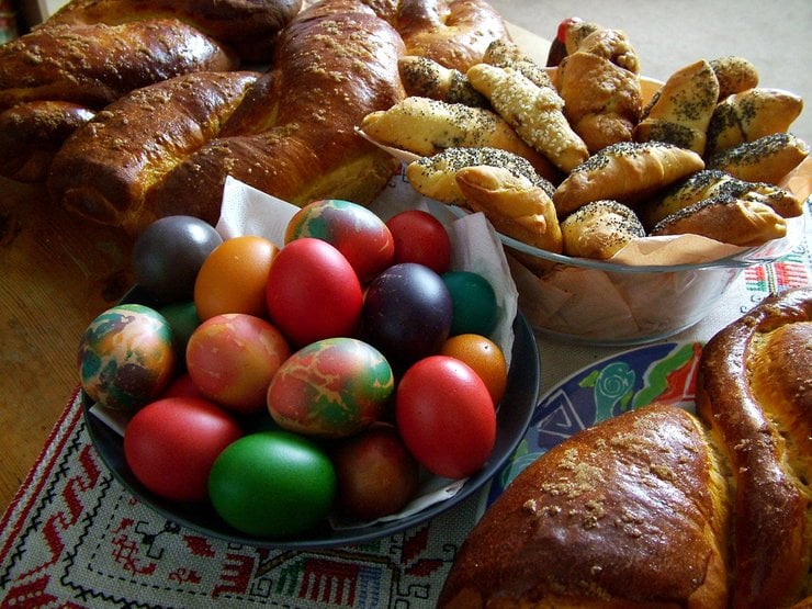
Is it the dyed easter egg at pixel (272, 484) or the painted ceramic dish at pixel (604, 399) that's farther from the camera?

painted ceramic dish

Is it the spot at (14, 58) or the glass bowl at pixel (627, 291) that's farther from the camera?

spot at (14, 58)

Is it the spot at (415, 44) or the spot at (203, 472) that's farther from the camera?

spot at (415, 44)

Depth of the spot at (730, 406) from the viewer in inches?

18.1

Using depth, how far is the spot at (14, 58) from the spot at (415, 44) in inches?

10.9

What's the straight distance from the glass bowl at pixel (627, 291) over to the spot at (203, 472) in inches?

9.4

